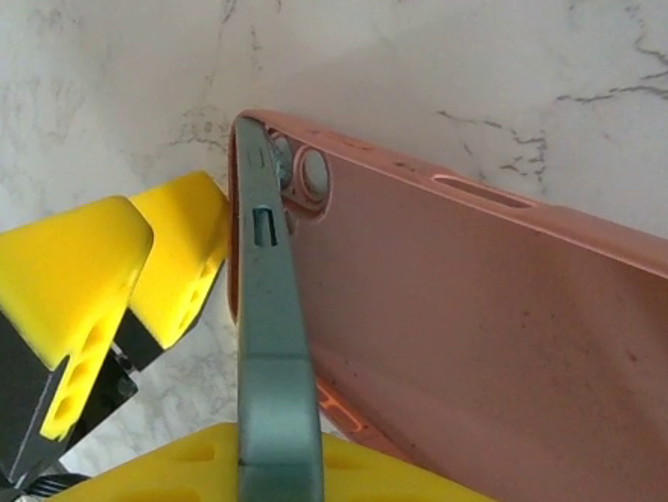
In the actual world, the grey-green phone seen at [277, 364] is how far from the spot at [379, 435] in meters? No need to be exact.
0.09 m
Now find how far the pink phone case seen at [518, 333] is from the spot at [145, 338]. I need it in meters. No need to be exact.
0.13 m
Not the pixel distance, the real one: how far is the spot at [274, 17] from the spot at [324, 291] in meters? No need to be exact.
0.08 m
